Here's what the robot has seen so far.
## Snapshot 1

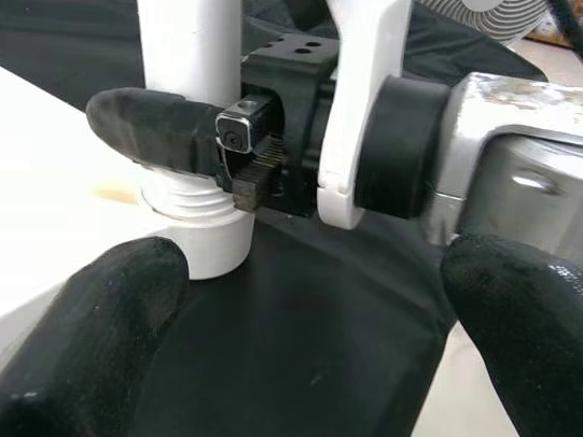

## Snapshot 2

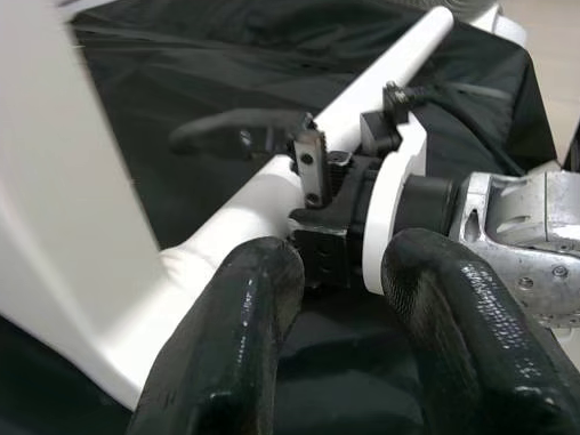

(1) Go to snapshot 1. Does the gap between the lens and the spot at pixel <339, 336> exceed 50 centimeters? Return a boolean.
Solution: False
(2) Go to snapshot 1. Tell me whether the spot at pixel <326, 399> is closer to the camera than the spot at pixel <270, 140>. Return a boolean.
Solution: False
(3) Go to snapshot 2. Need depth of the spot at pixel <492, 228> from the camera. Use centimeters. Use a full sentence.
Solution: From the lens, the spot at pixel <492, 228> is about 18.6 centimeters away.
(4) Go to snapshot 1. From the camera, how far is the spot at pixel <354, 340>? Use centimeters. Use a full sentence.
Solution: Seen from the camera, the spot at pixel <354, 340> lies at a depth of 23.4 centimeters.
